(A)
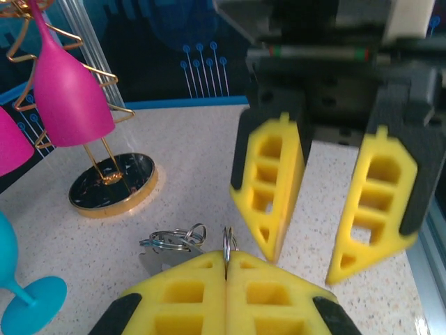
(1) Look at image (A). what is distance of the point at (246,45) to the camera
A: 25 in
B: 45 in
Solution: A
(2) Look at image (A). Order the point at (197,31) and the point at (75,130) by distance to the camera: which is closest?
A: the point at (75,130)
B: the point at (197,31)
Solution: A
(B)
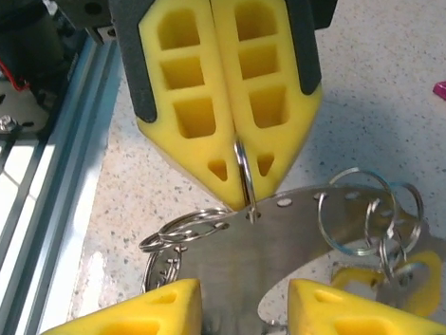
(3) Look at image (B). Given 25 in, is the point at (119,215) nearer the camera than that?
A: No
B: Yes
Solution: B
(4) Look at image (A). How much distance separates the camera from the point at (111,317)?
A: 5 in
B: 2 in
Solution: B
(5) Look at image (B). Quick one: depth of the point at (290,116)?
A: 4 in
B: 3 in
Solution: A
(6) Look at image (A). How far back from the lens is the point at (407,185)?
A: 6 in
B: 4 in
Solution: B
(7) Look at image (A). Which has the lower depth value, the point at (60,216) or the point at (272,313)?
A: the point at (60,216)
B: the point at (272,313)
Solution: B
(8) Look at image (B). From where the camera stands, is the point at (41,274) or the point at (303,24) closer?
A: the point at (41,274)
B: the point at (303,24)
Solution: B
